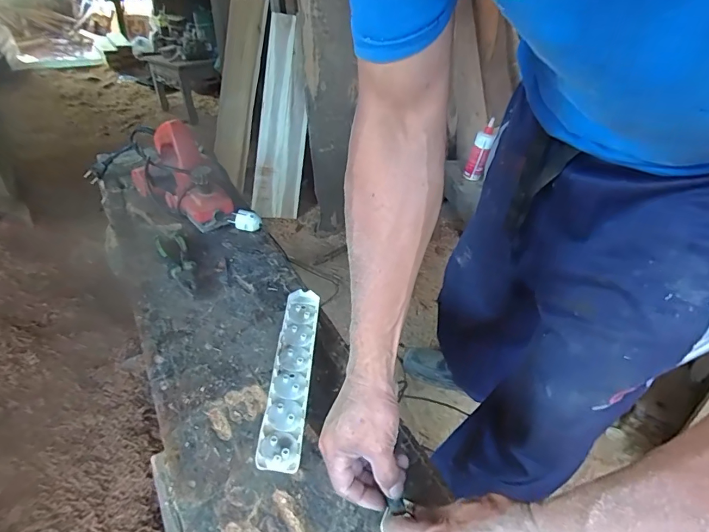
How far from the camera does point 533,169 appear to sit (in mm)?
517

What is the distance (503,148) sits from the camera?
2.082 feet

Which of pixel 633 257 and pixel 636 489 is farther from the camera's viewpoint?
pixel 633 257

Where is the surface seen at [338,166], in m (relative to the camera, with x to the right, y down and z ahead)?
(-0.066, -0.383, 1.583)

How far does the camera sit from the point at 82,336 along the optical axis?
96.0 cm

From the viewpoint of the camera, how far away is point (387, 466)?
15.12 inches

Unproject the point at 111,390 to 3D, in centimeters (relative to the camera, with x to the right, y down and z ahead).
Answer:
(-53.8, 27.4, 87.7)

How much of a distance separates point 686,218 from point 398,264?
273mm

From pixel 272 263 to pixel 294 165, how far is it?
994 mm

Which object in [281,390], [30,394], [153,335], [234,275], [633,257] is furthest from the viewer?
[30,394]

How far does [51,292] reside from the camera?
1.102m

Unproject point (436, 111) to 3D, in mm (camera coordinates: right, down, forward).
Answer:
(70, -134, 363)

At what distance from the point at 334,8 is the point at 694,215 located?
1334 millimetres

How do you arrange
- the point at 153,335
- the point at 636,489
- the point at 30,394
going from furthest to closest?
the point at 30,394, the point at 153,335, the point at 636,489

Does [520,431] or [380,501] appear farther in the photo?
[520,431]

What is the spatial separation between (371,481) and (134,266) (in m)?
0.540

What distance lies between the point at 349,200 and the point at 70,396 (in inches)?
31.80

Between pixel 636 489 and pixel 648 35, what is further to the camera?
pixel 636 489

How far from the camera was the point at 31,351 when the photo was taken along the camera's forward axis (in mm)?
838

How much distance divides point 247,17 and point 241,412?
153.8cm

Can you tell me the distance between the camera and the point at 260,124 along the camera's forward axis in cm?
153.9

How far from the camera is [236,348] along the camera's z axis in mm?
561

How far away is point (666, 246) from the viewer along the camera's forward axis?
421 millimetres
